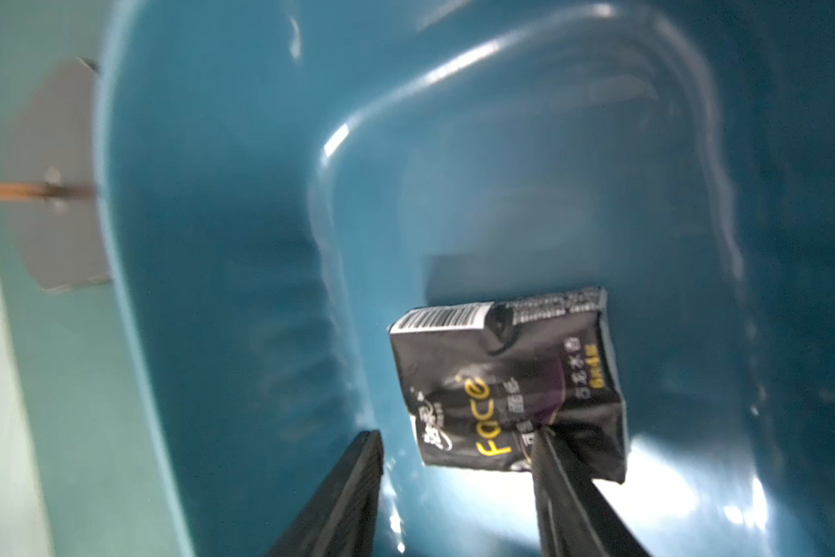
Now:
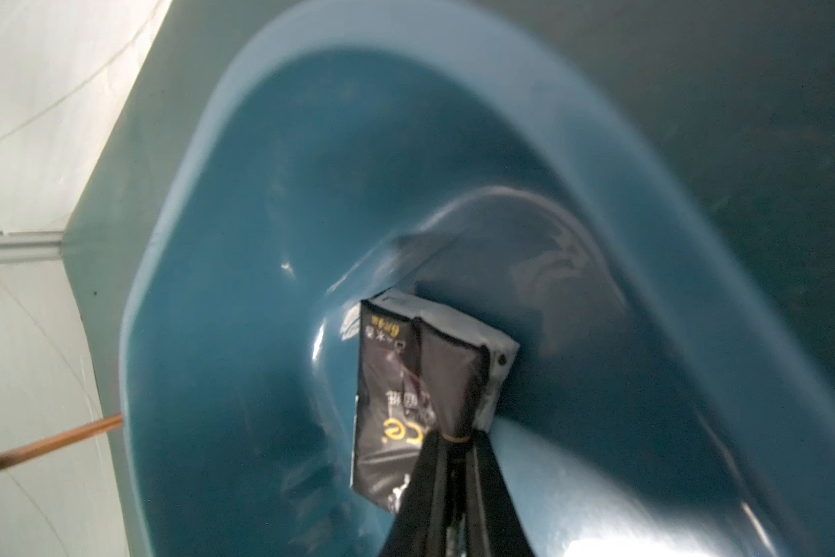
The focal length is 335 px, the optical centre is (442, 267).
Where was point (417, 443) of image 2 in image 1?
moved
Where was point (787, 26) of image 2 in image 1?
out of view
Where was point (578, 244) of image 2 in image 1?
[691, 109]
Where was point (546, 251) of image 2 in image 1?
[652, 109]
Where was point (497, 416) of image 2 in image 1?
moved
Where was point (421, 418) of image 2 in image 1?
moved
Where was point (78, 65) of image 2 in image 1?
out of view
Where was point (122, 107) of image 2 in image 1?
out of view
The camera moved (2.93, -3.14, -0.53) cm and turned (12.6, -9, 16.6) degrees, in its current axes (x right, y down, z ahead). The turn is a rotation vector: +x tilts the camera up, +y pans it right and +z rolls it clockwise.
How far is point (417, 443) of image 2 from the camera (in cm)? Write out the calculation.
Match in image 1: it moved, so can't triangulate
Depth ≈ 9.1 cm
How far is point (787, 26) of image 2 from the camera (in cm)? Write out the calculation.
Match in image 1: out of view, so can't triangulate
Depth ≈ 6.3 cm
